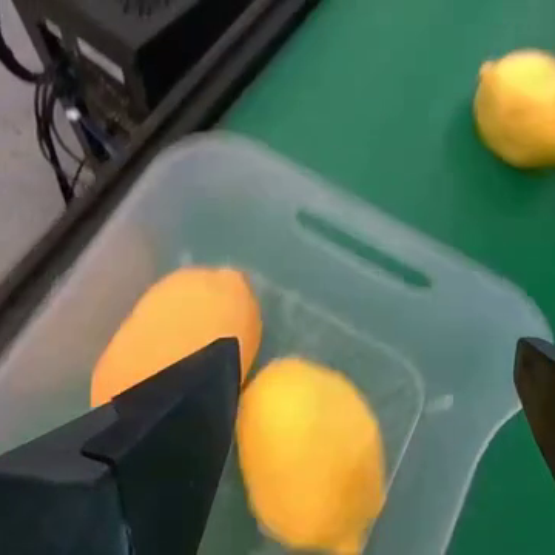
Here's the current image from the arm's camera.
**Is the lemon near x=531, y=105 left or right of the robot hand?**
right

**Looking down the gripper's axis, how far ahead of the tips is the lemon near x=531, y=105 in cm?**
17.7

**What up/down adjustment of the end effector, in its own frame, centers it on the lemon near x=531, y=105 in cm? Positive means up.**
+5.4

